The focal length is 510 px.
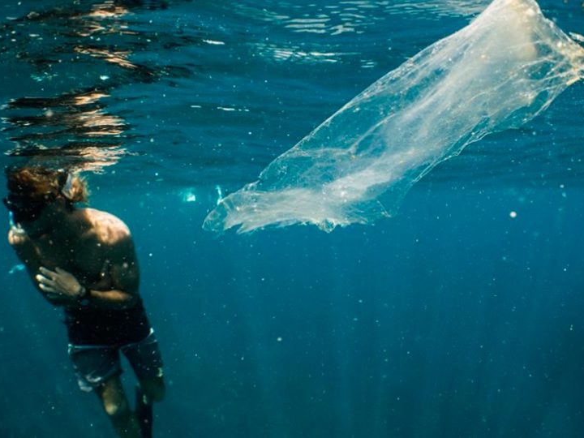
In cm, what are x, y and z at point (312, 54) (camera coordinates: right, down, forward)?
(38, -297, 916)

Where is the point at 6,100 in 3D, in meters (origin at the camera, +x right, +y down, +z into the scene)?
(-5.72, -2.37, 10.58)

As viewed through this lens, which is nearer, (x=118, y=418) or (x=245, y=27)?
(x=118, y=418)

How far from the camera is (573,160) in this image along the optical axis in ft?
70.5

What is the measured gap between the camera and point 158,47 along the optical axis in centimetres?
825

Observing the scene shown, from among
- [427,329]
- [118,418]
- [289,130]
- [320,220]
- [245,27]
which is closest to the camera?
[320,220]

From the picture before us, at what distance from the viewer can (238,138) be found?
16561 mm

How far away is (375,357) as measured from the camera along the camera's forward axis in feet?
89.9

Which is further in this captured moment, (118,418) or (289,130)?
(289,130)

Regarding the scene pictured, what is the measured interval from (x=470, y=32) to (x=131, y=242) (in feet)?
14.6

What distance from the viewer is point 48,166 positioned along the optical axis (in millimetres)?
17137

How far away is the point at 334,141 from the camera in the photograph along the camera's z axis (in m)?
4.43

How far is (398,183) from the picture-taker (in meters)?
4.40

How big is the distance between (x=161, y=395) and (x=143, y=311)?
1292mm

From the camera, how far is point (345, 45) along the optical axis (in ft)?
28.5

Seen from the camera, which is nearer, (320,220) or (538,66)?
(538,66)

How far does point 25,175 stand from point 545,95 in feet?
18.0

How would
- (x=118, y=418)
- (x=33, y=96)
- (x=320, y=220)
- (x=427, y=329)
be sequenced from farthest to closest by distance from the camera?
(x=427, y=329) > (x=33, y=96) > (x=118, y=418) > (x=320, y=220)

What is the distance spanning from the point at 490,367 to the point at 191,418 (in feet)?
50.4

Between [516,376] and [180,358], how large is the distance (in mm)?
16784

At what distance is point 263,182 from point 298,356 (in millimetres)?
25471

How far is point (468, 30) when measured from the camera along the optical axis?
4059 mm

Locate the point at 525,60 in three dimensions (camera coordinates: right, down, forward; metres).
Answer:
(1.74, -1.18, 3.68)
